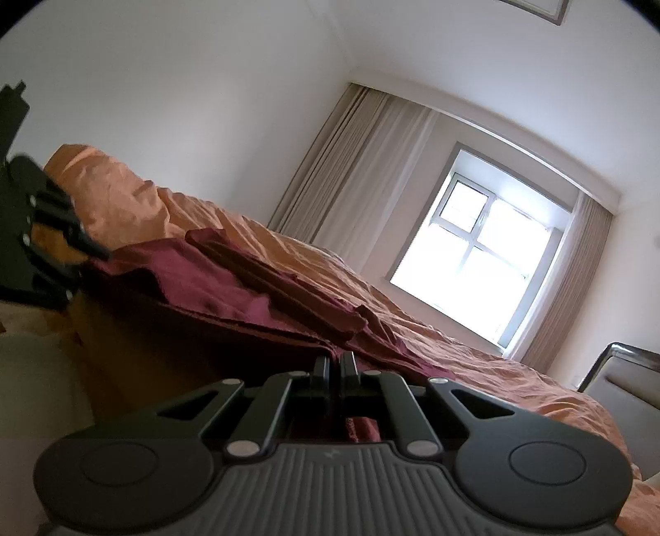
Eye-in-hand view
What's the spatial distance between point (500, 363) and point (417, 260) (meters)?
Answer:
about 2.51 meters
What's the spatial distance between point (390, 48) and point (139, 172) (meters)?
Answer:
about 2.47 meters
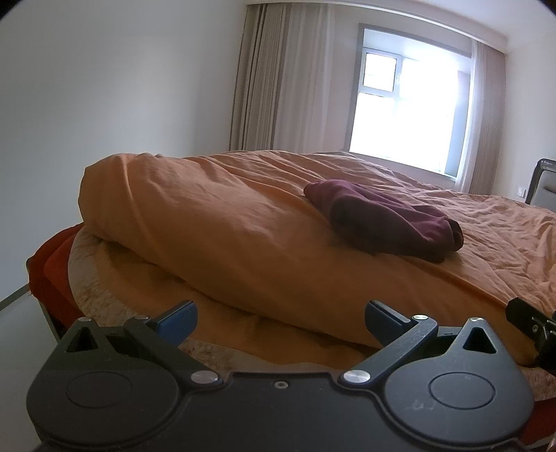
What's the spatial distance between point (380, 161) and point (408, 294) (meters)?
Answer:
about 2.85 meters
What's the spatial distance between point (459, 283) and point (388, 54) (meters)?
Answer:
about 3.68 meters
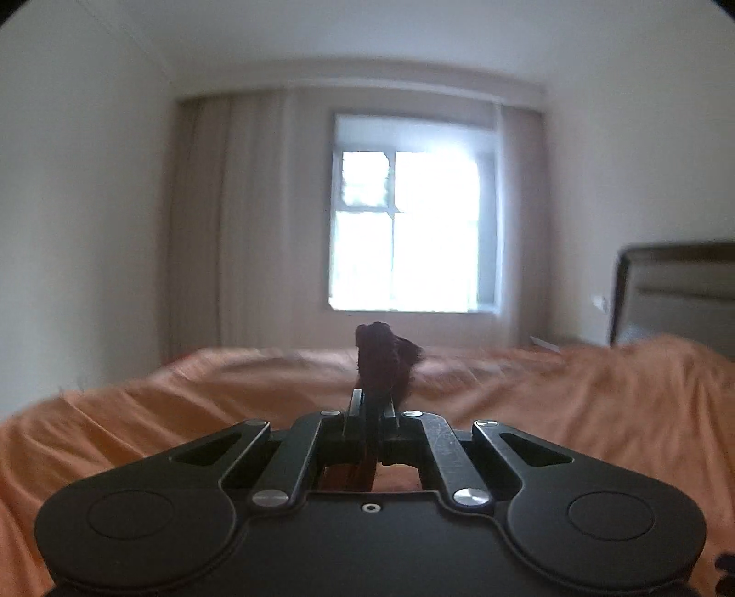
What's the spatial distance between point (535, 168) and point (236, 272) (meters)?
Answer:
about 2.60 meters
What's the spatial distance between point (362, 111) and point (507, 343) (meters)?
Answer:
about 2.27 meters
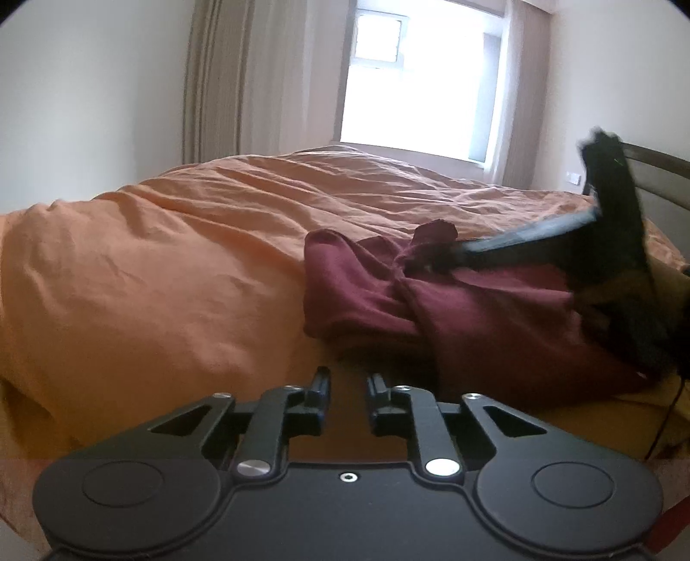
What's the spatial distance between point (304, 73) and point (120, 112) (meters)?
Answer:
about 1.54 meters
What's the spatial distance between point (363, 35) and point (317, 353) (meters)?
Answer:
about 3.56 meters
